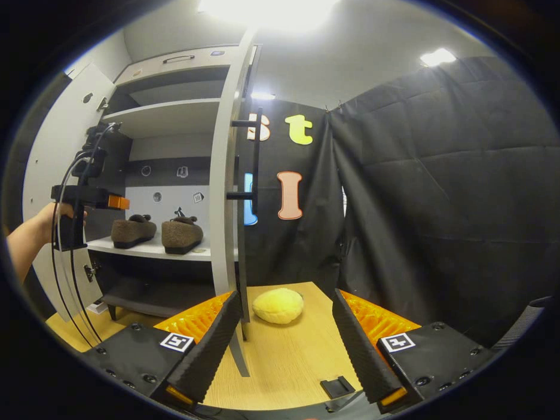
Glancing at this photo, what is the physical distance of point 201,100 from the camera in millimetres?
400

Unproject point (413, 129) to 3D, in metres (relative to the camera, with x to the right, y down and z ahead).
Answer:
(0.584, -0.408, 0.618)

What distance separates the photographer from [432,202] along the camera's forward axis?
573mm

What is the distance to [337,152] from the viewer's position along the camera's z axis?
3.741 feet

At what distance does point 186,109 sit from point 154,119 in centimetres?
13.4

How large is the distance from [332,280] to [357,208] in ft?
1.813

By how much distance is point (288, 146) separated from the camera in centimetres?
109.6

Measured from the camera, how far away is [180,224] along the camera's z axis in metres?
0.409

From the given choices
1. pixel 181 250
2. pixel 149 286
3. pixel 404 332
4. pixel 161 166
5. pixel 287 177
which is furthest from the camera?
pixel 287 177

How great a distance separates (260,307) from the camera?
0.607 m

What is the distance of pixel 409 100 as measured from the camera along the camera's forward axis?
604 mm

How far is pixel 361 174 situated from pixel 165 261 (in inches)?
41.28

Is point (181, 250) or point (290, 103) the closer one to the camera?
point (181, 250)

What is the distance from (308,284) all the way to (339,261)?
257 millimetres

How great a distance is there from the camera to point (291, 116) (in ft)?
3.717

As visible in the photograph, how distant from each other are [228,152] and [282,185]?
2.896 ft

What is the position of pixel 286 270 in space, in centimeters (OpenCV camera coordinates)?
(3.7, 40.7, 107.2)

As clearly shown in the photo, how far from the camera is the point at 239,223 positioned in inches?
15.32

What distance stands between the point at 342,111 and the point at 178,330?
55.11 inches

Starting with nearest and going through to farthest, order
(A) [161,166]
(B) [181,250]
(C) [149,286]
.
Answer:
(B) [181,250]
(C) [149,286]
(A) [161,166]

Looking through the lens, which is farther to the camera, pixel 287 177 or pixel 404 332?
pixel 287 177

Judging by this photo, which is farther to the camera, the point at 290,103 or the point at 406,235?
the point at 290,103

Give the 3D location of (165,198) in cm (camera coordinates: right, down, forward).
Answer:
(-43.7, -5.1, 63.7)
